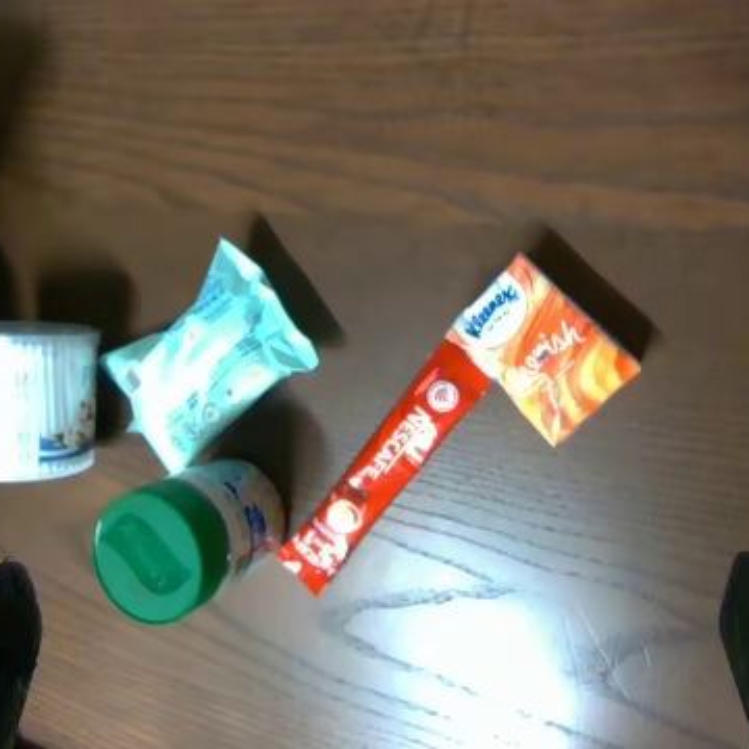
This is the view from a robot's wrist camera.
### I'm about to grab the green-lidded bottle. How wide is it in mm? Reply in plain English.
Looks like 58 millimeters.

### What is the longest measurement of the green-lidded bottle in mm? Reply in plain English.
close to 97 millimeters

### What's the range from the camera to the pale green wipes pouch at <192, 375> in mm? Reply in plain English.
Looks like 366 millimeters.

